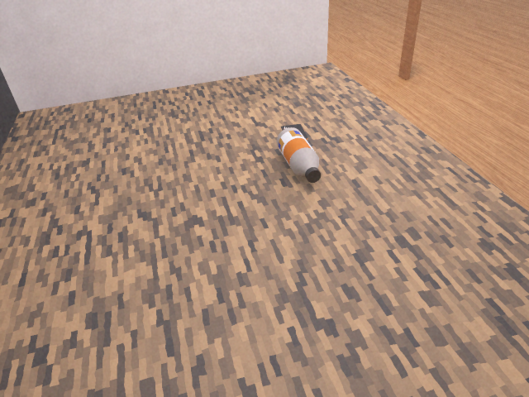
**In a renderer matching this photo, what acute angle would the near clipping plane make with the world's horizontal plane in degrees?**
Around 53°

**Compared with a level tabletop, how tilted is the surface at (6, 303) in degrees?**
Around 0°

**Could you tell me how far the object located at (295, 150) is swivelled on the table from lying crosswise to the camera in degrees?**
Around 75°

